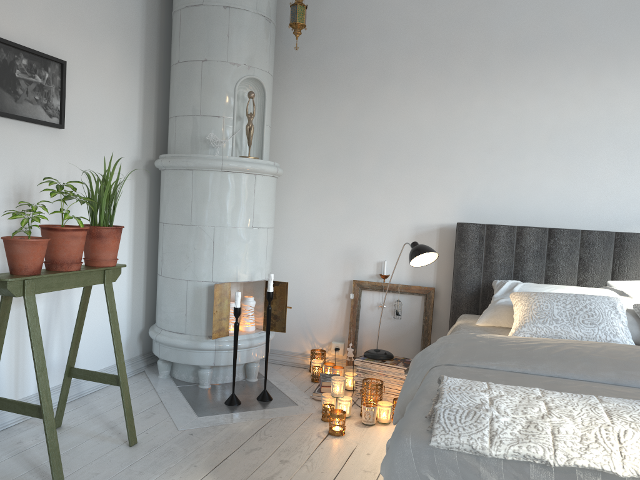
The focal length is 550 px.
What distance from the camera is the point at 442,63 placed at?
11.2 ft

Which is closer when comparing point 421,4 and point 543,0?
point 543,0

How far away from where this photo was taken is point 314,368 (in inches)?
136

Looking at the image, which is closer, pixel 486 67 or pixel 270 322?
pixel 270 322

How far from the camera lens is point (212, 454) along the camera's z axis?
2.38 metres

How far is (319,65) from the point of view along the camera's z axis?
3.65 m

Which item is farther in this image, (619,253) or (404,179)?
(404,179)

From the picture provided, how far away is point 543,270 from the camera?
313 cm

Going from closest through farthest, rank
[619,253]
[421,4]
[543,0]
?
[619,253]
[543,0]
[421,4]

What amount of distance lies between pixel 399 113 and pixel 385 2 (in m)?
0.71

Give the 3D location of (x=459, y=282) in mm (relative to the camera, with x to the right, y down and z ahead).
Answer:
(823, 189, 3280)

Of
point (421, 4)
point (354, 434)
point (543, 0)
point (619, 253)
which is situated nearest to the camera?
point (354, 434)

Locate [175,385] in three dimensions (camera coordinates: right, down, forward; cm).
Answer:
(-84, 79, 323)

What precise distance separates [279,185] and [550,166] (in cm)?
172

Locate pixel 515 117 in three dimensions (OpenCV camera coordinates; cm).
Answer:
(116, -79, 329)

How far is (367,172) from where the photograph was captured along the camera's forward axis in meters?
3.59

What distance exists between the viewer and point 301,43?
12.1 ft

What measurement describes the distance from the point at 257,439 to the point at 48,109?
6.11 feet

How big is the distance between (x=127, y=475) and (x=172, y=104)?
2.07 m

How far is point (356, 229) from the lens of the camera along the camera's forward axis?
363 centimetres

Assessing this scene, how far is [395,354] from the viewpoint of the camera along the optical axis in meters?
3.59

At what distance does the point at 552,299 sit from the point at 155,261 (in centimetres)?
240

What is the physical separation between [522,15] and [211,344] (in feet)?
8.61
